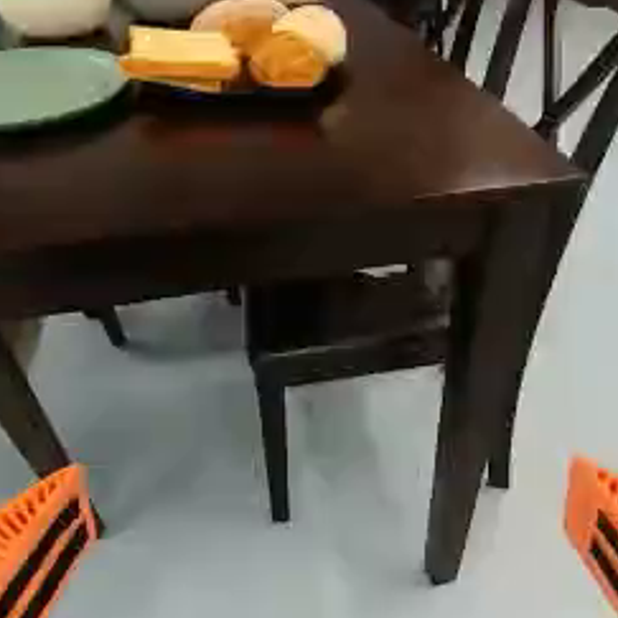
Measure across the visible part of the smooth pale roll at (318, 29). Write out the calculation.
True span ≈ 8.2 cm
Opposite edges: (290, 13), (347, 46)
Span in the image = √((347 - 290)² + (46 - 13)²) = 66 px
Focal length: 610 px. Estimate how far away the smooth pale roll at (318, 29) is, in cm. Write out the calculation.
Distance = focal length × true span / span in the image = 610 × 8.2 / 66 = 75.8 cm
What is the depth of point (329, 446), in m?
1.199
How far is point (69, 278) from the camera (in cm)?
46.5
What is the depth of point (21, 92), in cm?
66.3
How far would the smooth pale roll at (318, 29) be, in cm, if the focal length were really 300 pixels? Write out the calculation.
Distance = focal length × true span / span in the image = 300 × 8.2 / 66 = 37.3 cm
